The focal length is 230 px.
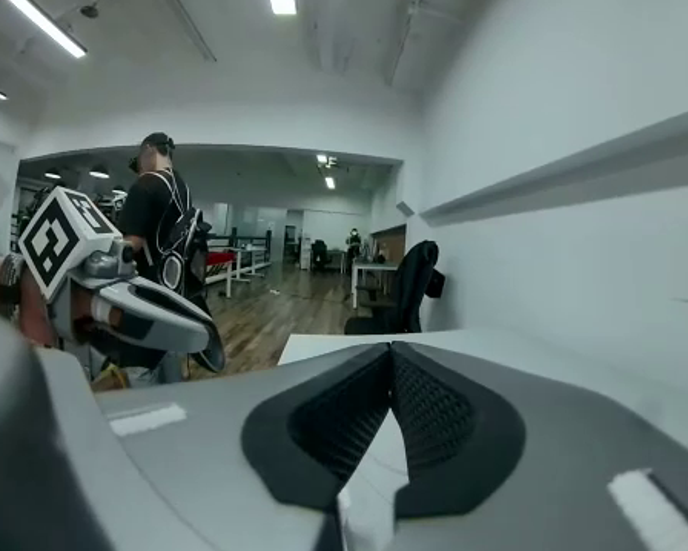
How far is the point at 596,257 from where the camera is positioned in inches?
22.27

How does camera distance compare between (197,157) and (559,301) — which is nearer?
(559,301)

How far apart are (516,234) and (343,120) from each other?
97.37 inches

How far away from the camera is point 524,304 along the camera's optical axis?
1031 mm

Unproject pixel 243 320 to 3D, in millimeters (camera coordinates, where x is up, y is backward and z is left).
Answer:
(-644, -3291, 1418)

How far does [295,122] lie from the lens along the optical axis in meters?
2.504

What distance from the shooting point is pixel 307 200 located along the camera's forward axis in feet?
17.480

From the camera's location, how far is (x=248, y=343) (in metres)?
2.625

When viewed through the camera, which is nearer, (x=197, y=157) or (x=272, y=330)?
(x=272, y=330)

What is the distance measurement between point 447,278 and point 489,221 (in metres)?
0.841

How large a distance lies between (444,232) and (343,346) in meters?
1.795

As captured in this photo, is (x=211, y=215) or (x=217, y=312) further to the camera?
(x=211, y=215)

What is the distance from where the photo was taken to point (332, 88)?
2.427m

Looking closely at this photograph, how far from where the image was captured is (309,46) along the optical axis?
200.3 centimetres

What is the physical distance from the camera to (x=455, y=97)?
142.6 centimetres

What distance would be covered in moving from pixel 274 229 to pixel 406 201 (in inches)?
151.23

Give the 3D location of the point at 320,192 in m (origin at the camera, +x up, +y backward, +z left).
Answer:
(1.941, -5.297, 0.615)

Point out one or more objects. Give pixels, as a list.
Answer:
- standing person (149, 226)
